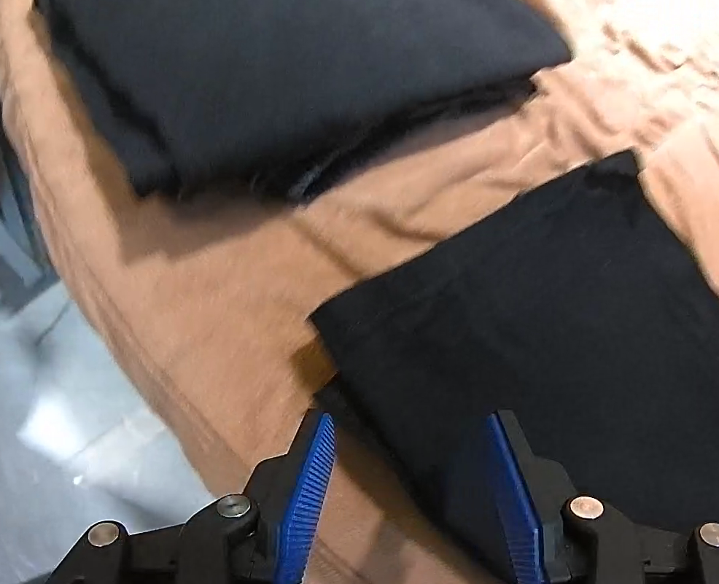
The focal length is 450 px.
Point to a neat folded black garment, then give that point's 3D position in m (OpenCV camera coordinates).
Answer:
(283, 47), at (-0.035, -0.106, 0.173)

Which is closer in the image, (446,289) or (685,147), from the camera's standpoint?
(446,289)

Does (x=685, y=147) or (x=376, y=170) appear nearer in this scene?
(x=376, y=170)

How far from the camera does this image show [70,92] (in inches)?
6.84

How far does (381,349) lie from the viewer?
0.158m

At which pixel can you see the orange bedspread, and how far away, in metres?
(225, 308), 0.160 metres

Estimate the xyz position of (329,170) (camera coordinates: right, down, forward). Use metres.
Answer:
(-0.014, -0.053, 0.192)

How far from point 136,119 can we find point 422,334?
13.5 cm

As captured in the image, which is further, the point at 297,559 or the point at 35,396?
the point at 35,396

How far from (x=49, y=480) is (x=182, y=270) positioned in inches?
21.44

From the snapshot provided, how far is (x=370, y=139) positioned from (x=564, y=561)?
0.183 m

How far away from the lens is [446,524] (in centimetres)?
14.2

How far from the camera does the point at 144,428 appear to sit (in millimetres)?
535

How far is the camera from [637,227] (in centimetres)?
23.3

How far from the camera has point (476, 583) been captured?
143 mm

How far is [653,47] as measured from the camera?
0.398 meters

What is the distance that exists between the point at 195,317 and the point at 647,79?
0.495 metres

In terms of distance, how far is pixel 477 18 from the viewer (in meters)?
0.233

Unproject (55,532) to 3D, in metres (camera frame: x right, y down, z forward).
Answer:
(-0.427, 0.317, 0.442)
